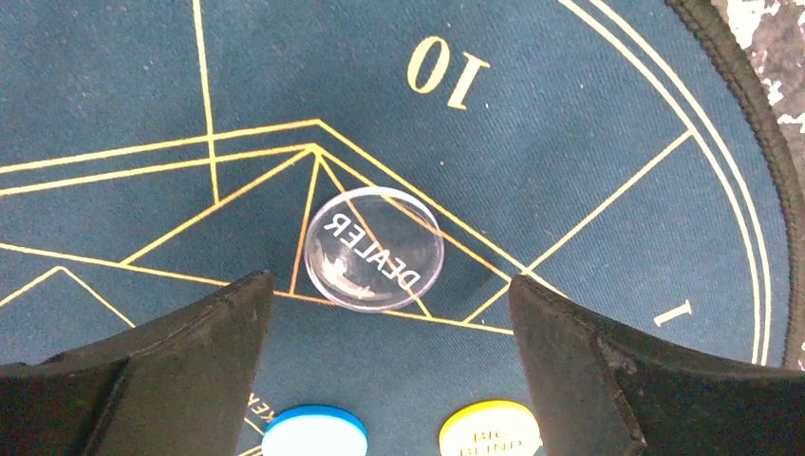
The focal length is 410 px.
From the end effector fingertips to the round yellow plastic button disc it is 10.8 cm.
